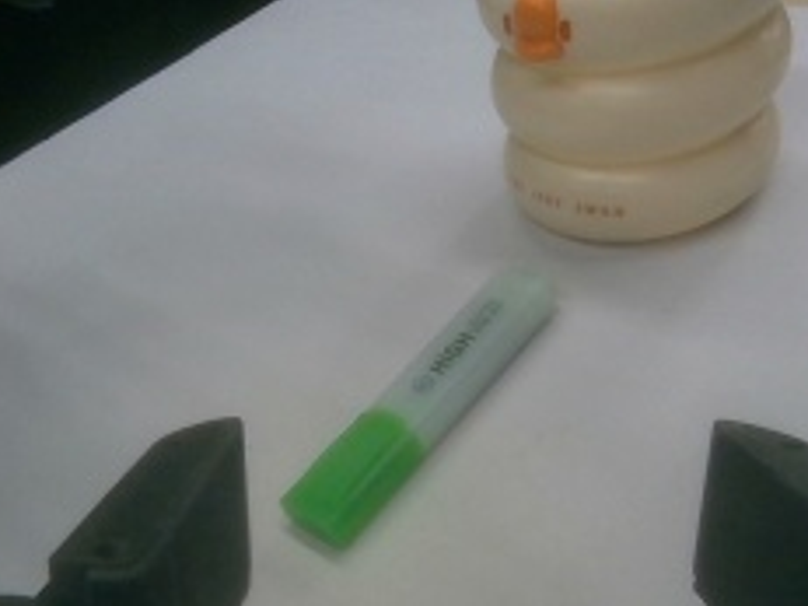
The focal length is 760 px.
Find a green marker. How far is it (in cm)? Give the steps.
Pixel: (417, 404)
Edge pixels: (395, 380), (450, 429)
Size in pixels = √((450 − 395)² + (429 − 380)²) = 74 px
True size ≈ 2.3 cm
Depth = focal length × true size / size in pixels = 760 × 2.3 / 74 = 23.6 cm
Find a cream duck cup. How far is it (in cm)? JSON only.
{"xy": [638, 117], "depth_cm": 24.1}
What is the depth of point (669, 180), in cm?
25.7
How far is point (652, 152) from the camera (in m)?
0.250
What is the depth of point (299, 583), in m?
0.213
